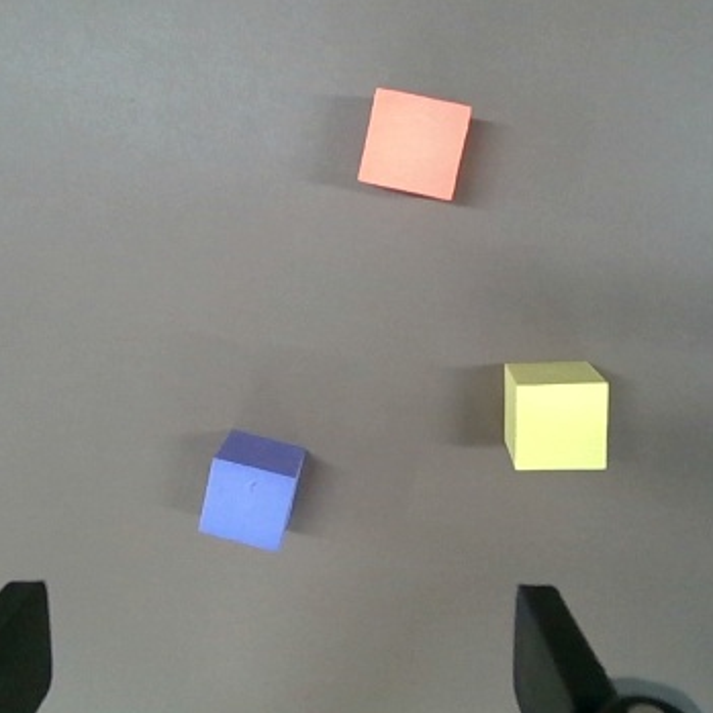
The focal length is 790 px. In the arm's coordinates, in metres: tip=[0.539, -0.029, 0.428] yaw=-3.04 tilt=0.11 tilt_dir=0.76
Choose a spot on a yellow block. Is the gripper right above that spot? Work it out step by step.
Yellow block: pixel (558, 403)
Going straight down, the gripper lands at: (370, 323)
Offset right in the image ≈ 0.127 m
Offset up in the image ≈ -0.045 m
Image right, in the arm's axes = (cos(yaw), sin(yaw)) = (cos(-3.04), sin(-3.04)) = (-0.995, -0.101)
Image up, in the arm's axes = (-sin(yaw), cos(yaw)) = (0.101, -0.995)
Move = offset right · image right + offset up · image up = 0.127 · (-0.995, -0.101) + (-0.045) · (0.101, -0.995) = (-0.131, 0.032) m
Goal = tip + move = (0.539, -0.029) + (-0.131, 0.032) = (0.408, 0.003) m
Distance to move = √((-0.131)² + 0.032²) = 0.135 m
Lined up (within 0.02 m)? 0.135 ≥ 0.02, so no
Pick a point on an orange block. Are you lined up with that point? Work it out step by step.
Orange block: pixel (417, 133)
Going straight down, the gripper lands at: (370, 323)
Offset right in the image ≈ 0.033 m
Offset up in the image ≈ 0.131 m
Image right, in the arm's axes = (cos(yaw), sin(yaw)) = (cos(-3.04), sin(-3.04)) = (-0.995, -0.101)
Image up, in the arm's axes = (-sin(yaw), cos(yaw)) = (0.101, -0.995)
Move = offset right · image right + offset up · image up = 0.033 · (-0.995, -0.101) + 0.131 · (0.101, -0.995) = (-0.020, -0.134) m
Goal = tip + move = (0.539, -0.029) + (-0.020, -0.134) = (0.519, -0.163) m
Distance to move = √((-0.020)² + (-0.134)²) = 0.135 m
Lined up (within 0.02 m)? 0.135 ≥ 0.02, so no
